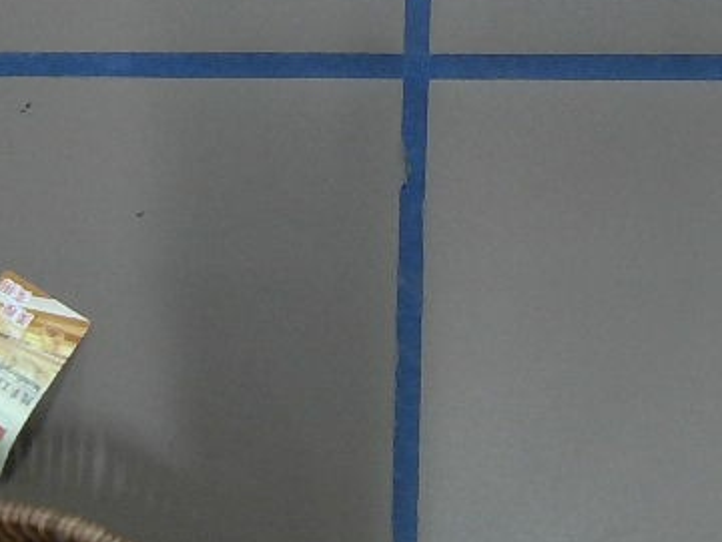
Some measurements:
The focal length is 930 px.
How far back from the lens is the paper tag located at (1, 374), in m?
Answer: 0.381 m
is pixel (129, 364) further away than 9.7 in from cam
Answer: yes
